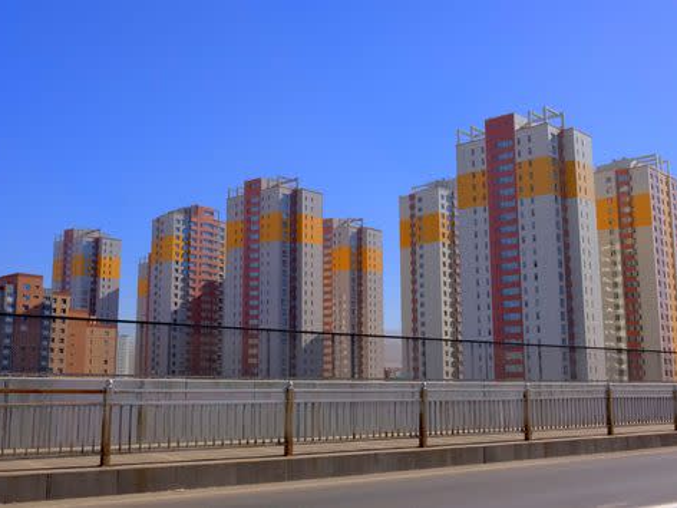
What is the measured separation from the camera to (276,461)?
11.8 meters

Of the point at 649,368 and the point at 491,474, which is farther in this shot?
the point at 649,368

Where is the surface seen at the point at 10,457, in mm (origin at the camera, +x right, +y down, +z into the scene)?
(-4624, 2865, 10560)

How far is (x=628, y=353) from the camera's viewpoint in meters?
31.4

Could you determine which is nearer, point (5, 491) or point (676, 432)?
point (5, 491)

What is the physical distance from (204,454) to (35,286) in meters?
45.7

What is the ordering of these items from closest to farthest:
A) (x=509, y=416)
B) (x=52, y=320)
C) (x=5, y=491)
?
(x=5, y=491) → (x=52, y=320) → (x=509, y=416)

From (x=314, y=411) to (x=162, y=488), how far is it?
4696 mm

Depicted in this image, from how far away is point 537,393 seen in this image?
20.1 metres

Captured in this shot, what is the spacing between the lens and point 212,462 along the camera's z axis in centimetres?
1120

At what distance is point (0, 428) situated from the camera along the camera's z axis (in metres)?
11.2

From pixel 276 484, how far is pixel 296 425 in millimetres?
3298

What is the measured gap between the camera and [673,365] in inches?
1468

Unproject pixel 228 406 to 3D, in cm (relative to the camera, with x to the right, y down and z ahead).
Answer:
(-198, 275, 1366)

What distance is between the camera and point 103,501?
953 cm

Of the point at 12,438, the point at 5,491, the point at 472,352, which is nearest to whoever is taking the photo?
the point at 5,491

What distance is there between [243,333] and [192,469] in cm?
983

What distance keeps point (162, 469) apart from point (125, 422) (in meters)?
2.43

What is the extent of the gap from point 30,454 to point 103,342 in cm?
676

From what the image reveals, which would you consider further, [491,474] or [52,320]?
[52,320]

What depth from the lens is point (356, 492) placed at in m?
10.6

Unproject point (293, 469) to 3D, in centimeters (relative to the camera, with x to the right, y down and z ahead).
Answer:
(-71, 338, 1193)

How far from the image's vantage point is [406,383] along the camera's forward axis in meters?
17.3
